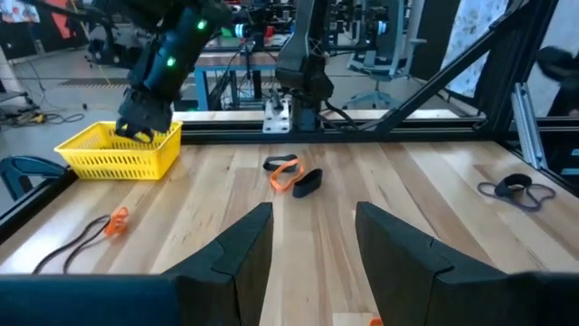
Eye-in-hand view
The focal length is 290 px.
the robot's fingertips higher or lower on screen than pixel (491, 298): higher
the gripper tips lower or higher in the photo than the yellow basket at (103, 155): lower
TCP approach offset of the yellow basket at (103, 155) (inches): 11.7
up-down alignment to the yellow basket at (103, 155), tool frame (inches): 2.8 down
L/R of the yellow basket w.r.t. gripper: left
